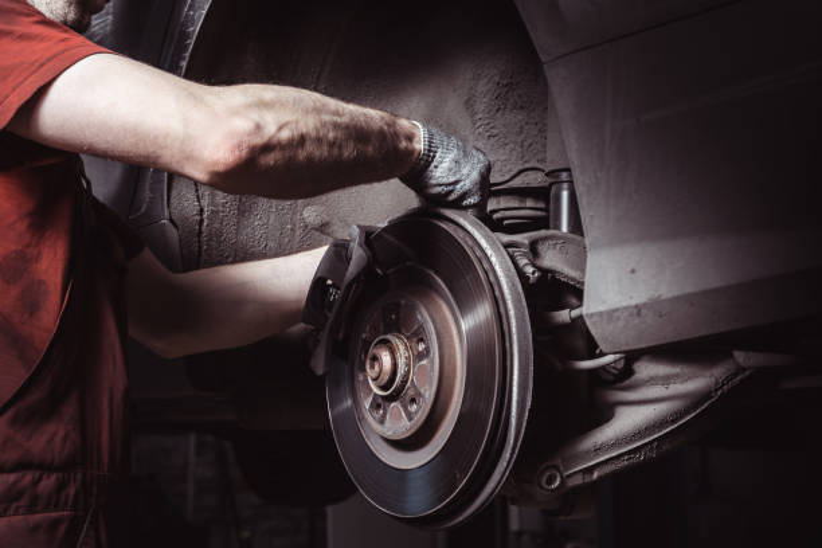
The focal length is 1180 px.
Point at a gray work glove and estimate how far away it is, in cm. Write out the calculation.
Location: (449, 172)
Edges: (414, 122), (486, 200)
Size in pixels = sqrt((486 - 414)^2 + (200 - 122)^2) = 106 px
Physical size ≈ 10.9 cm
Distance = focal length * physical size / size in pixels = 1180 * 10.9 / 106 = 121.3 cm
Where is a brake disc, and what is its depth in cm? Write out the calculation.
Location: (431, 371)
Edges: (421, 524), (442, 212)
Size in pixels = sqrt((442 - 421)^2 + (524 - 212)^2) = 313 px
Physical size ≈ 31.0 cm
Distance = focal length * physical size / size in pixels = 1180 * 31.0 / 313 = 116.9 cm
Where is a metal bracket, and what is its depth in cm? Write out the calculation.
Location: (335, 292)
Edges: (310, 367), (357, 226)
Size in pixels = sqrt((357 - 310)^2 + (367 - 226)^2) = 149 px
Physical size ≈ 16.3 cm
Distance = focal length * physical size / size in pixels = 1180 * 16.3 / 149 = 129.1 cm
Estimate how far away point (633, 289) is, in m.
1.011
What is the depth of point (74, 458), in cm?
117.3
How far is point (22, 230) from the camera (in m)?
1.175
